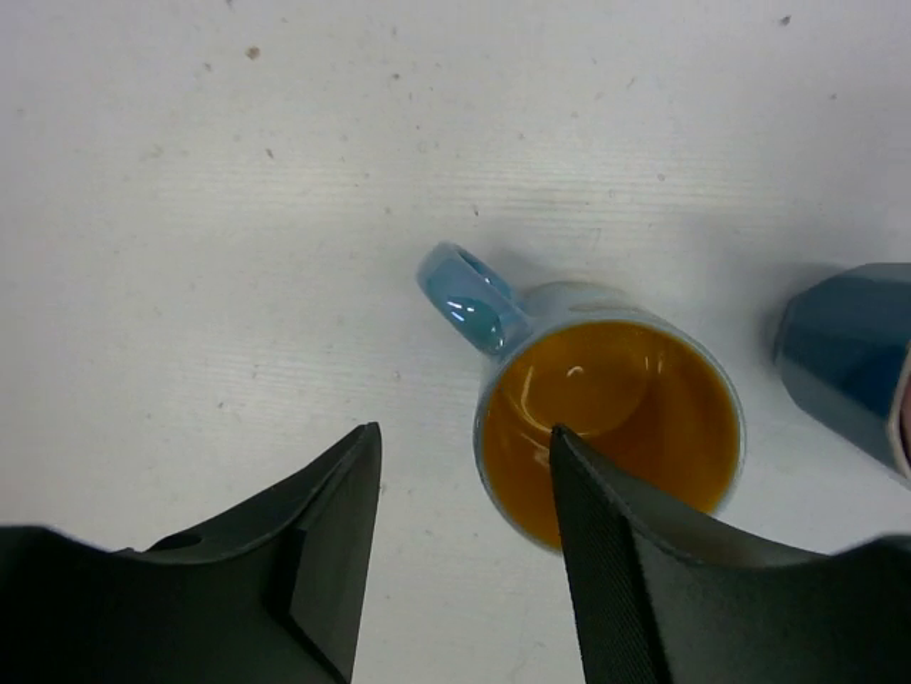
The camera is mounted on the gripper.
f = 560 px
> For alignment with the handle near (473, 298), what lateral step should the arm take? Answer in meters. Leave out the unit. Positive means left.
-0.003
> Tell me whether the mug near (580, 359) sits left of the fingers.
No
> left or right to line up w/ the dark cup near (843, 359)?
right
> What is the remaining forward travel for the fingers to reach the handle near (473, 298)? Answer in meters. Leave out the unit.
0.042
